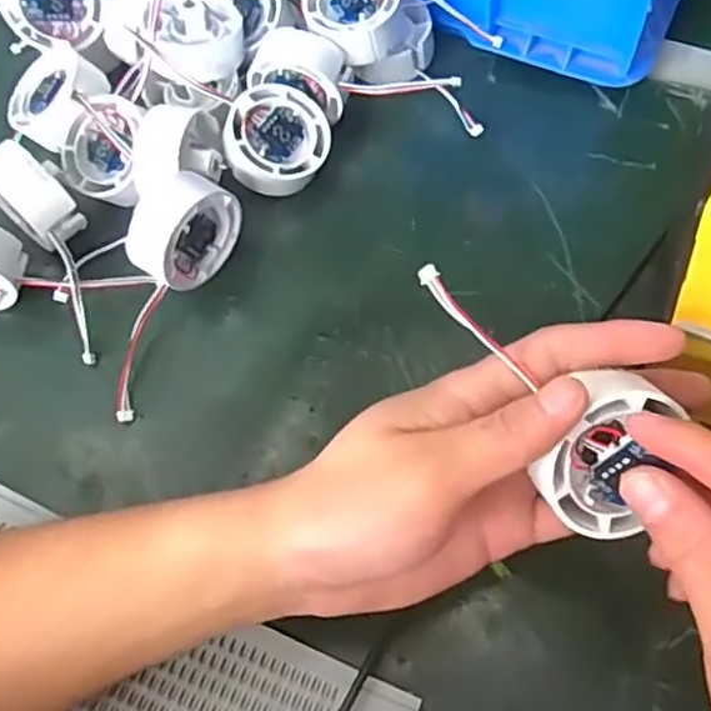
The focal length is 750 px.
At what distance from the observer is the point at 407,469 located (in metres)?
0.233

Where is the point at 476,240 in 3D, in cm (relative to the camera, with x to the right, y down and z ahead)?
(6.4, -6.1, 38.5)

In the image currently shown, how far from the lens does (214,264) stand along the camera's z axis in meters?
0.390

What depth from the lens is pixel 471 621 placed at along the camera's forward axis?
30.6 centimetres

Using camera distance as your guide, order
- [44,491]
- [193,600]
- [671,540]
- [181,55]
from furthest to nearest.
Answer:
[181,55]
[44,491]
[193,600]
[671,540]

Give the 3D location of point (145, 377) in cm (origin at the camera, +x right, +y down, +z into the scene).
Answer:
(-10.0, 1.0, 37.0)

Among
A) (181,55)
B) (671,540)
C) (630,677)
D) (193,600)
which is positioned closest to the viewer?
(671,540)

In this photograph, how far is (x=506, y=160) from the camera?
1.329ft

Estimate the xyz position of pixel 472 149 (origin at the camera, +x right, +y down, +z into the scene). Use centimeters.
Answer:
(6.6, -11.6, 41.0)

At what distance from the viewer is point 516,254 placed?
379mm

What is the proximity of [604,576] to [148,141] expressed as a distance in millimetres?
288

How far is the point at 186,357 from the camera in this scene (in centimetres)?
37.1

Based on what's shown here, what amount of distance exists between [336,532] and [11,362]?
223 millimetres

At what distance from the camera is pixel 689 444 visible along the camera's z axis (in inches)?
8.53

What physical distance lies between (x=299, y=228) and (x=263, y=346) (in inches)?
3.00

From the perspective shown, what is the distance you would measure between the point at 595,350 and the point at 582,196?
6.69 inches

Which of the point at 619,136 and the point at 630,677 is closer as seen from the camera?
the point at 630,677

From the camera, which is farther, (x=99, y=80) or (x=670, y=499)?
(x=99, y=80)

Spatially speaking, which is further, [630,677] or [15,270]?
[15,270]

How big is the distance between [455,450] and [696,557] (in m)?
0.078

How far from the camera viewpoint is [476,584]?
1.014ft

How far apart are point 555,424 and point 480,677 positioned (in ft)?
0.419

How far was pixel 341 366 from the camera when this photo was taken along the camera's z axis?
35.9 cm
